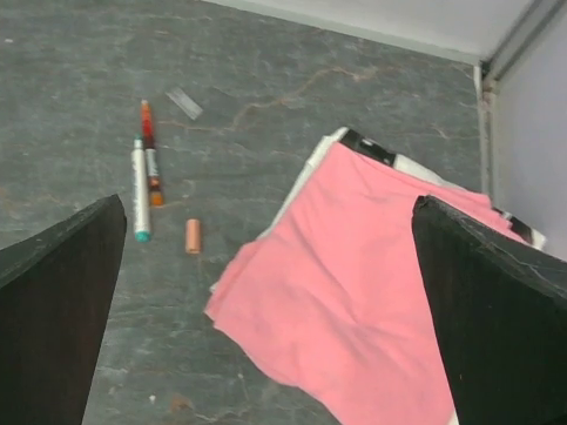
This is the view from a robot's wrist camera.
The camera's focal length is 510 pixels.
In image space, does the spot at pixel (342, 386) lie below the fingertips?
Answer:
yes
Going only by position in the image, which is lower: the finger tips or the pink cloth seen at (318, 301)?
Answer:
the pink cloth seen at (318, 301)
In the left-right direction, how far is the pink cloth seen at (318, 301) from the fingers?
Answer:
0.040 m to the right
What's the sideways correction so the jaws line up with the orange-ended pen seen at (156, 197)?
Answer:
0.110 m to the left
